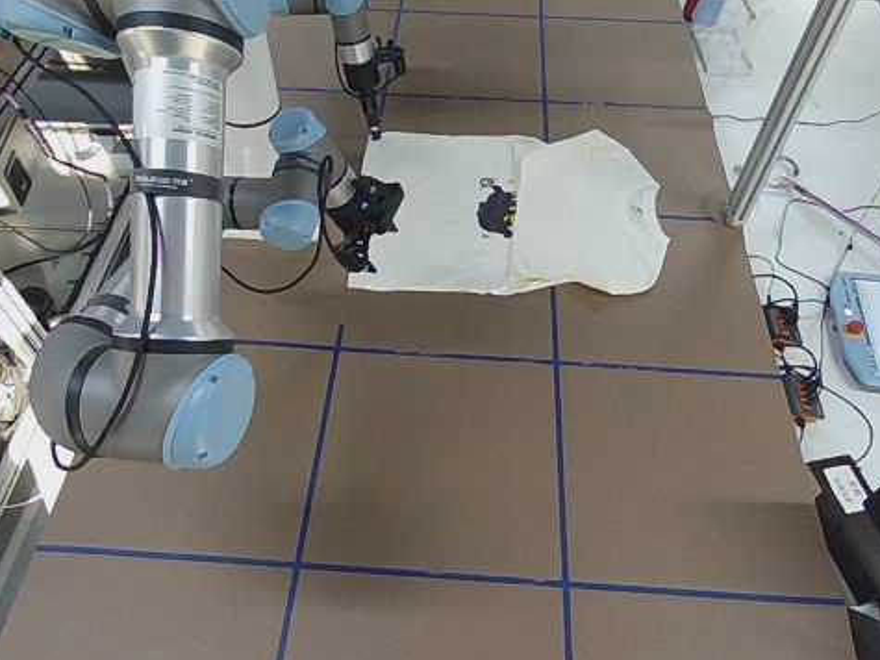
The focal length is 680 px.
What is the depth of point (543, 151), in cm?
154.5
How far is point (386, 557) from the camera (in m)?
1.030
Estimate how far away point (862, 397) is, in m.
1.314
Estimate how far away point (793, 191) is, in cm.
163.7
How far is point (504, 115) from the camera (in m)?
1.659
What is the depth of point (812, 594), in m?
0.994
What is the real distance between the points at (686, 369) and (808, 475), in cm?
26.1
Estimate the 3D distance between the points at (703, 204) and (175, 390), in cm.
124.1
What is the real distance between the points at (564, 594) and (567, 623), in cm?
4.3
